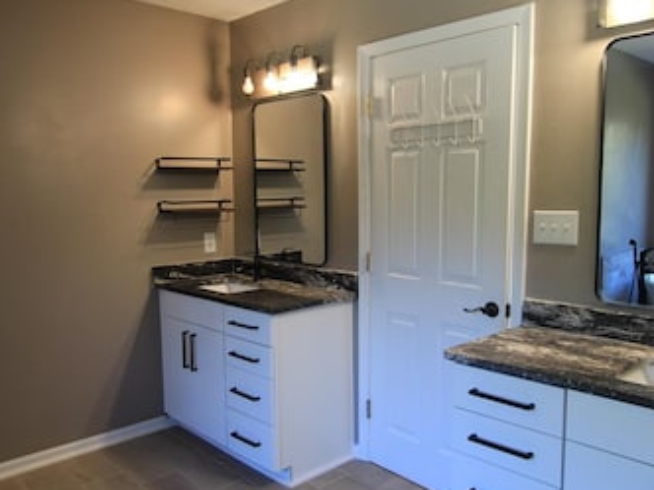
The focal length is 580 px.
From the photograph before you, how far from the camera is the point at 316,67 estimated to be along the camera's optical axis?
10.3 feet

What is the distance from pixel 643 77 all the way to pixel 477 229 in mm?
828

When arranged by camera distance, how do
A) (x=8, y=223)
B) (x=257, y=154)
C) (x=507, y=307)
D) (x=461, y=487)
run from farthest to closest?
(x=257, y=154)
(x=8, y=223)
(x=507, y=307)
(x=461, y=487)

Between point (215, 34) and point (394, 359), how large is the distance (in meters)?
2.29

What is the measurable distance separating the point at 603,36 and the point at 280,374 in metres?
1.93

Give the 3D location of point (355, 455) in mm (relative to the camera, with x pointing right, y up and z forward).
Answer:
(149, -1143, 3110)

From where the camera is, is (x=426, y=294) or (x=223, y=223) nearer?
(x=426, y=294)

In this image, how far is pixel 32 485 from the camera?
284 cm

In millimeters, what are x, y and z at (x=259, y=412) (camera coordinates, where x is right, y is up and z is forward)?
(-337, -824, 2811)

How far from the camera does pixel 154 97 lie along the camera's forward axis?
11.1ft

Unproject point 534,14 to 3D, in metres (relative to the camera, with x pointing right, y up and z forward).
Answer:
(0.81, 0.90, 2.32)

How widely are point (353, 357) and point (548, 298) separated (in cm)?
111

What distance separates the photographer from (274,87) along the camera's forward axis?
331 cm

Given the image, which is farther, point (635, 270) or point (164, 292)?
point (164, 292)

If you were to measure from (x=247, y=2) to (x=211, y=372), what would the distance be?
211cm

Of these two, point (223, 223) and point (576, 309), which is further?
point (223, 223)

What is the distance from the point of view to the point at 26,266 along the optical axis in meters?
2.97

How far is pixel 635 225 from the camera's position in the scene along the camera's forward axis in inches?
83.1

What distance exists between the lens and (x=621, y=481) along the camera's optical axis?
1609 millimetres

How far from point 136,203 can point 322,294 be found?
4.02 ft

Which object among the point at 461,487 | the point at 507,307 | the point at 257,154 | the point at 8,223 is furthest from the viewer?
the point at 257,154

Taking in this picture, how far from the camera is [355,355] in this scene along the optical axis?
3.07 meters

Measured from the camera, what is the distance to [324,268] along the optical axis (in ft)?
10.5
